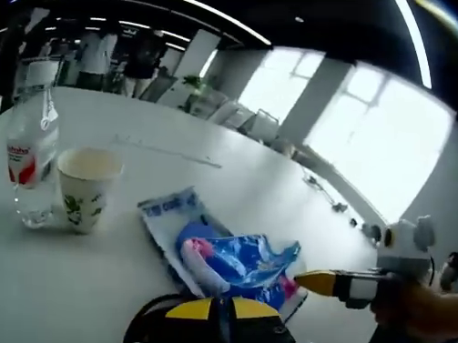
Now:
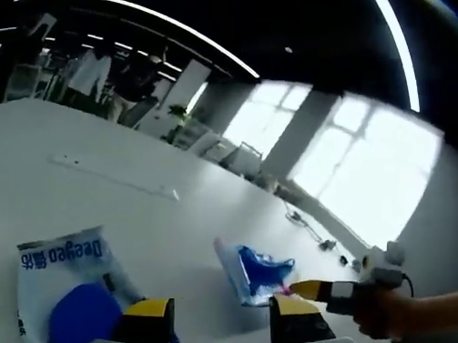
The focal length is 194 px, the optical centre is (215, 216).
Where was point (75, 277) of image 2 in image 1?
[184, 219]
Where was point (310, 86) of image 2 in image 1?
[323, 54]
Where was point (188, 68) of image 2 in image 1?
[197, 37]
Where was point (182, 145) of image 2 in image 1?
[199, 113]
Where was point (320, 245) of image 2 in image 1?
[333, 207]
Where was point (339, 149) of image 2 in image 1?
[353, 118]
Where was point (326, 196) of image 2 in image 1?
[340, 162]
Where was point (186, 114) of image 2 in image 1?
[199, 82]
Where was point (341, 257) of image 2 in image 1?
[352, 220]
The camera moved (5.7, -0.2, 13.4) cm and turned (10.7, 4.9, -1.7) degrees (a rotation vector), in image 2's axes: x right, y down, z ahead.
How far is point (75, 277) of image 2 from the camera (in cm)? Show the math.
Match in image 1: (184, 219)
Lens distortion: too large to triangulate
Estimated depth ≈ 13.5 cm
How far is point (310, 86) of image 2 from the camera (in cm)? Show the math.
Match in image 1: (323, 54)
Lens distortion: too large to triangulate
Estimated depth ≈ 258.5 cm
